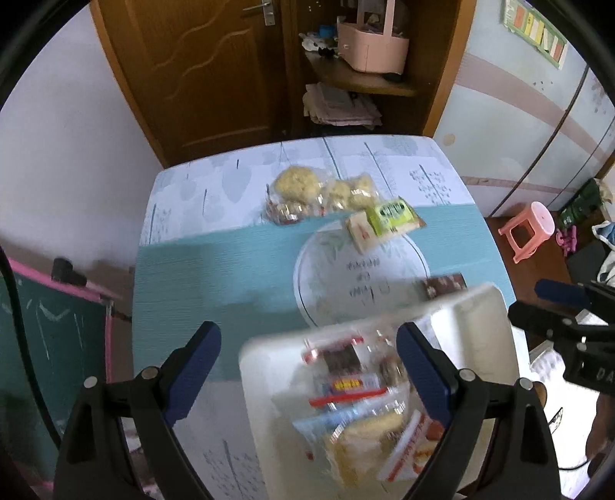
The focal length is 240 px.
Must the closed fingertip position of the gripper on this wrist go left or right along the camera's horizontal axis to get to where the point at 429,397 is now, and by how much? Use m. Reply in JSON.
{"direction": "right", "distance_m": 0.049}

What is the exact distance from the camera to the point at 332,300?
1.037 ft

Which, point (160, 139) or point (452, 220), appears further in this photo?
point (160, 139)

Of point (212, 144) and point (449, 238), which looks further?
point (212, 144)

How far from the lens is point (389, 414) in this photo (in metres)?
0.21

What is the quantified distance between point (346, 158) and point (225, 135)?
3.512ft

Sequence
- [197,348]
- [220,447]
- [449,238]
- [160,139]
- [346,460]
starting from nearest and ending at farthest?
[197,348], [346,460], [220,447], [449,238], [160,139]

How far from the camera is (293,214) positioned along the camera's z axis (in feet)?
1.13

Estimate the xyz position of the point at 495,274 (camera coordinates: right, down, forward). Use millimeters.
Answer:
(337, 25, 322)

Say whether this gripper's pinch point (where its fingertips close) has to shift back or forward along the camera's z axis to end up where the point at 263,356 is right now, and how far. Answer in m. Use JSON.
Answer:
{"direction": "forward", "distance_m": 0.123}

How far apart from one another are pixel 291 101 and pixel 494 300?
1.23 meters

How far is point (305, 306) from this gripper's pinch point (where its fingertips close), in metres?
0.19

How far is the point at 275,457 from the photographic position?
198 millimetres

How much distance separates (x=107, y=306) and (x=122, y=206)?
71.2cm

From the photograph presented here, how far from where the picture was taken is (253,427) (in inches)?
6.98

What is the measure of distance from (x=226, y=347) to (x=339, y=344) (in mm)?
151

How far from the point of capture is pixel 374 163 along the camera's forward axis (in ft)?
1.39

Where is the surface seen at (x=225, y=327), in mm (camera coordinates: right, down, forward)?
(-111, 91, 303)

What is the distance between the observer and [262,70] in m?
0.86

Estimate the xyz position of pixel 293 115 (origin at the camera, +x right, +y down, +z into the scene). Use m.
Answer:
(-0.065, -0.780, 1.103)

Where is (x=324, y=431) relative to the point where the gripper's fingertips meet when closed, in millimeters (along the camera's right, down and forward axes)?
(20, 150, 77)

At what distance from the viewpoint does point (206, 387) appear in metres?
0.27

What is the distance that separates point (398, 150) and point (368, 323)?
0.39 m

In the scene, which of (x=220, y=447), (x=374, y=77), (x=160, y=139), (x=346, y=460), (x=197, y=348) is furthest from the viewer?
(x=160, y=139)

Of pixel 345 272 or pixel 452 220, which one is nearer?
pixel 345 272

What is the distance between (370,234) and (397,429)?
26.9 cm

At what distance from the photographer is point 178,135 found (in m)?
1.10
